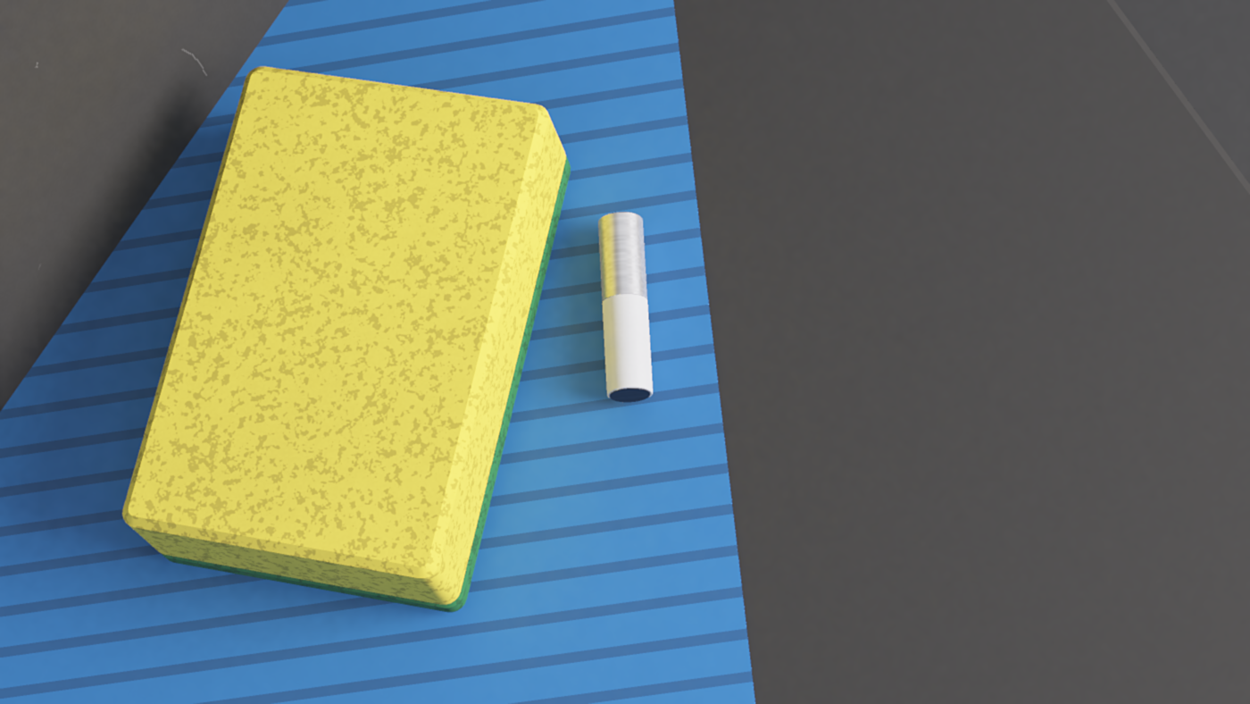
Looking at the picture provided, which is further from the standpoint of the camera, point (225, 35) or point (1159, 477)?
point (225, 35)

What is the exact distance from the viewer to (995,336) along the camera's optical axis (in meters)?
0.644

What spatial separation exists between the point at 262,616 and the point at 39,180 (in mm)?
112

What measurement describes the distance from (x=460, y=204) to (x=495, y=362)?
38mm

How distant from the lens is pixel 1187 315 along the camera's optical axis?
25.14 inches

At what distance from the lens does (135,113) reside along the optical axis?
66.4 centimetres

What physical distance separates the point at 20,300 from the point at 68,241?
0.018 meters

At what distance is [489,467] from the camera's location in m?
0.643

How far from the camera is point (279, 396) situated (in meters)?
0.631

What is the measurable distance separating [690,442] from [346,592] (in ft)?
0.282

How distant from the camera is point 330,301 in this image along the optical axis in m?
0.637

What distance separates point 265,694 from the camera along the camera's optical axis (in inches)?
25.26

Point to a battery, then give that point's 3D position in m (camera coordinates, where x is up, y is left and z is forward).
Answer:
(625, 307), at (0.010, 0.000, 0.649)

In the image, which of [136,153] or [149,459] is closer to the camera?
[149,459]

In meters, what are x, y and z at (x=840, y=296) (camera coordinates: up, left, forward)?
(0.013, -0.050, 0.653)

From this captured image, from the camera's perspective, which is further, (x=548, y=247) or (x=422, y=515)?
(x=548, y=247)

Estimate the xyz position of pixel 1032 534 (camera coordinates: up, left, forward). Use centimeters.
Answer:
(-4.1, -9.1, 62.7)

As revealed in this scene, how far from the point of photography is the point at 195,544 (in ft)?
2.070
